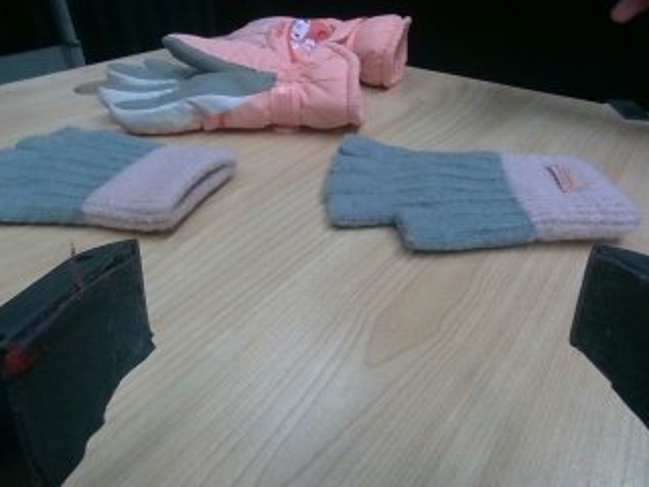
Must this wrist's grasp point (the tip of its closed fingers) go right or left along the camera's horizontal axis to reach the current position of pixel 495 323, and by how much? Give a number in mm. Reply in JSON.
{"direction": "right", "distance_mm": 61}

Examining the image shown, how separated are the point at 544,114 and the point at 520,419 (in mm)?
312

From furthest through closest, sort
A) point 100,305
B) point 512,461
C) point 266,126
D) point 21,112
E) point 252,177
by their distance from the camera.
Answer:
point 21,112
point 266,126
point 252,177
point 512,461
point 100,305

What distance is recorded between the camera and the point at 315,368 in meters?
0.159

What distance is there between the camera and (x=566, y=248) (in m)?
0.221

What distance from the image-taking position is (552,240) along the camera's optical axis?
0.223 meters

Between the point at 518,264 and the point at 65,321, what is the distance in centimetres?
19.4

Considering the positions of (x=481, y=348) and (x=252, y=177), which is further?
(x=252, y=177)

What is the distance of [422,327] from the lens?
17.6 centimetres

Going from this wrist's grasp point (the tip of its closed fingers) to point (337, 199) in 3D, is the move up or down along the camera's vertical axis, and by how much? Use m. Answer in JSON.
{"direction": "up", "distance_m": 0.031}

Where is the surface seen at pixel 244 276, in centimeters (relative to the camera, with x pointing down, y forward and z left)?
(1.5, 20.0, 3.6)

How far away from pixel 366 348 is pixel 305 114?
20.2cm

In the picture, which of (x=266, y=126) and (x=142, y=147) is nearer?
(x=142, y=147)

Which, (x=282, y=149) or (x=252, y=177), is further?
(x=282, y=149)

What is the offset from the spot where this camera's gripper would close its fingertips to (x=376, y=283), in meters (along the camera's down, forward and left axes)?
(0.010, 0.084, -0.015)

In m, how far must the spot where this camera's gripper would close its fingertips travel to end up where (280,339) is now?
0.068

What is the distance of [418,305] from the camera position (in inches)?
7.35

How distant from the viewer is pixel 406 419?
0.144 m

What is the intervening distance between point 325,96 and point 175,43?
0.137 m

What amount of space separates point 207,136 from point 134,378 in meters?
0.216

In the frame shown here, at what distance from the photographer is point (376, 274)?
20.3cm

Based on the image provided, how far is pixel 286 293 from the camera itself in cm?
19.2

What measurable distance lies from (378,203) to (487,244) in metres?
0.059

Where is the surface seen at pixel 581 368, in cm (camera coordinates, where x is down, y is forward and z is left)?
(4.6, 16.1, -9.4)

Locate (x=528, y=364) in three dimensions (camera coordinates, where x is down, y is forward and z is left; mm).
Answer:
(44, 162, -75)

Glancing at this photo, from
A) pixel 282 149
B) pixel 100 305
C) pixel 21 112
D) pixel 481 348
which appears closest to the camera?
pixel 100 305

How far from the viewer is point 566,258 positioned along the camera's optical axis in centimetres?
21.4
